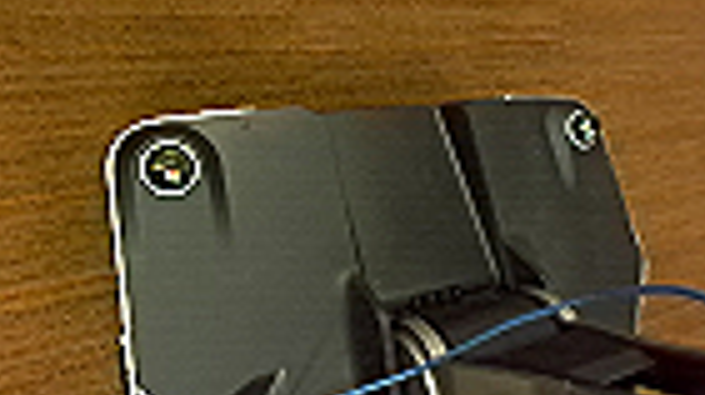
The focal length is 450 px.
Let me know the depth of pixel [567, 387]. 289 millimeters
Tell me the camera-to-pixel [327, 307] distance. 450 millimeters
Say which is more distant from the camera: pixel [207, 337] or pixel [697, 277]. Pixel [697, 277]
